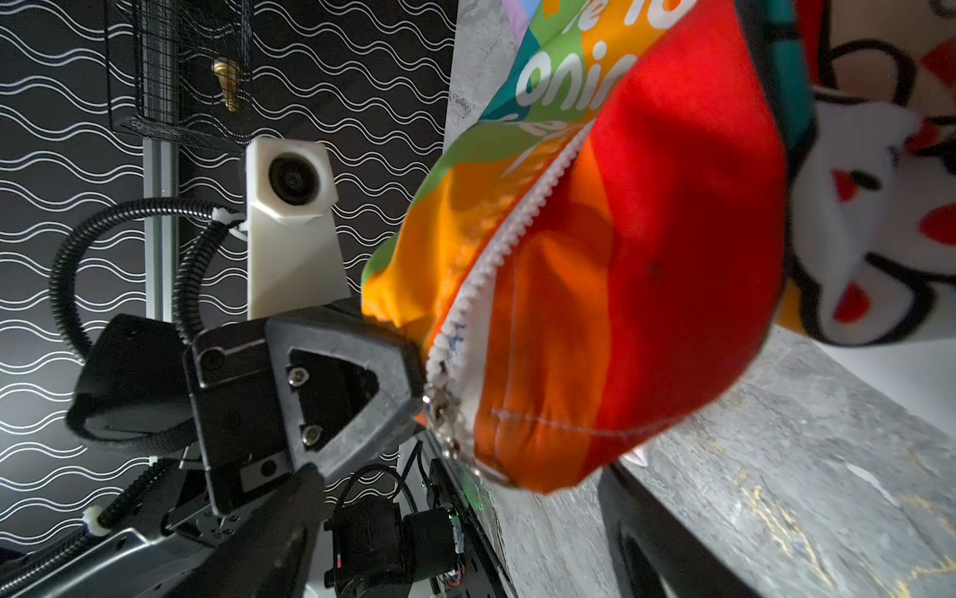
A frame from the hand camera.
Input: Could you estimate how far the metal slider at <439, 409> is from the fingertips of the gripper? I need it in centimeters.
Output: Approximately 2.2 cm.
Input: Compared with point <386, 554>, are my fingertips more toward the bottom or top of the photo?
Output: The fingertips are nearer the top of the photo than point <386, 554>.
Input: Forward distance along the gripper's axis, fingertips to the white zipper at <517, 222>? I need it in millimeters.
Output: 19 mm along the approach axis.
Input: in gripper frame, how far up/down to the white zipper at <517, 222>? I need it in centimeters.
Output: Shift 6.5 cm up.
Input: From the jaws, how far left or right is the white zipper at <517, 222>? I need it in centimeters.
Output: 1.5 cm to the right, roughly.
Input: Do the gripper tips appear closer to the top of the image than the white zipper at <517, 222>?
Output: No.
